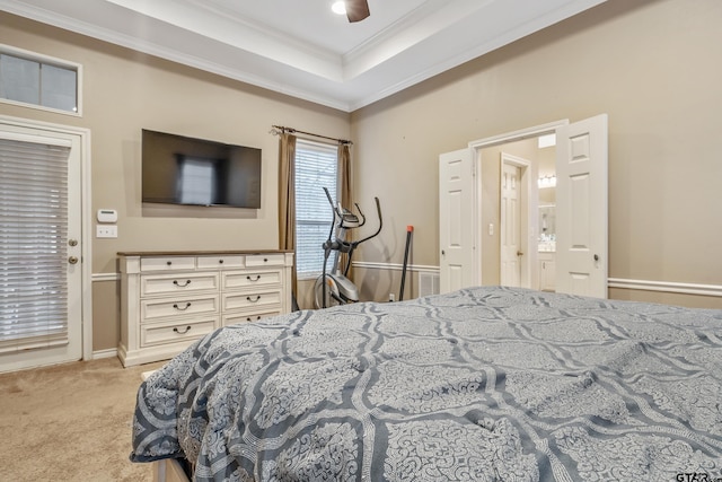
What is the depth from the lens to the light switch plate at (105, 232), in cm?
327.9
